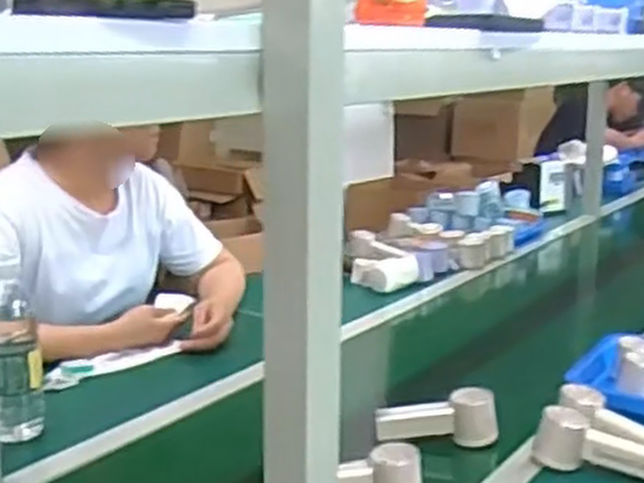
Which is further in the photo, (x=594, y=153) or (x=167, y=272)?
(x=594, y=153)

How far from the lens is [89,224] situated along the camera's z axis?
1.43 meters

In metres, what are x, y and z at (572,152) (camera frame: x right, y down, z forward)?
(0.740, -0.262, 2.596)

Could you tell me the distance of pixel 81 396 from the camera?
1.19m

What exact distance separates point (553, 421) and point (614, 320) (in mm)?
1352

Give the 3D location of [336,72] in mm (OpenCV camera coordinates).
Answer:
(10, -110, 570)

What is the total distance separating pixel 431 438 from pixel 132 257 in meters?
0.65

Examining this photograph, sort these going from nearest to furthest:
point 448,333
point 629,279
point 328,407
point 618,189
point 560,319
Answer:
1. point 328,407
2. point 448,333
3. point 560,319
4. point 629,279
5. point 618,189

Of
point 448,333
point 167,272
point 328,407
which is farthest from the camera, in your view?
point 448,333

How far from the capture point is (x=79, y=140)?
54.70 inches

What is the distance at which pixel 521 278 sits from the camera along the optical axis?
7.047 feet

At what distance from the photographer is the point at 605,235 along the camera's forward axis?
8.031 feet

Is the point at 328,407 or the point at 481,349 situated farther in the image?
the point at 481,349

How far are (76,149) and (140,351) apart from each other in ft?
1.12

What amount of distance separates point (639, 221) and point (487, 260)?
1086mm

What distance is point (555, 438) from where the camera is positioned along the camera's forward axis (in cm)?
99.1

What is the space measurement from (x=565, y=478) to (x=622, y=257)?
1.42 metres

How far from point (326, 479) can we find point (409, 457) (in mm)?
314

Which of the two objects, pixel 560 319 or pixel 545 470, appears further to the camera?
pixel 560 319

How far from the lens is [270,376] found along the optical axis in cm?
61.5

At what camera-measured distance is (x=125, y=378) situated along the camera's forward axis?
1244 millimetres

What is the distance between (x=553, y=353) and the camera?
76.27 inches

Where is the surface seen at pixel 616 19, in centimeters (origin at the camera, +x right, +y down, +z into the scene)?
(40.9, -30.8, 122.2)
